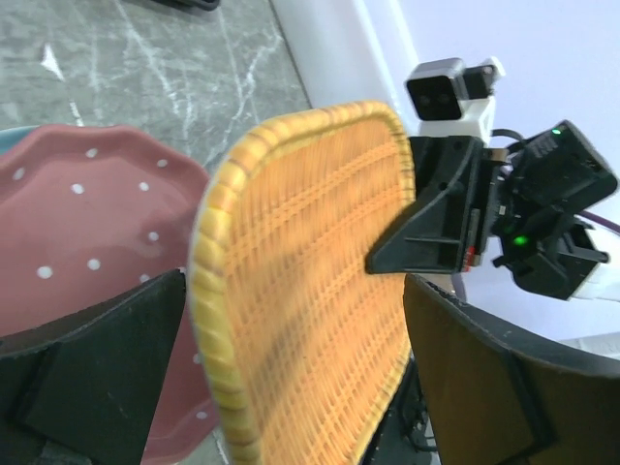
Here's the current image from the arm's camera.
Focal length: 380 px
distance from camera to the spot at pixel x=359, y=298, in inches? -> 9.3 in
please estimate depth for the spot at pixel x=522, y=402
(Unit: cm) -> 6.5 cm
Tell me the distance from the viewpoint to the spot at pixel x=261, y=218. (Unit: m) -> 0.147 m
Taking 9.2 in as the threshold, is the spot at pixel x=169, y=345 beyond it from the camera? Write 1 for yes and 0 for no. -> 0
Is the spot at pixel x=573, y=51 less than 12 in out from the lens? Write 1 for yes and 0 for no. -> 0
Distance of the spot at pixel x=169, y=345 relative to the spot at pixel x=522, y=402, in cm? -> 11.0 cm
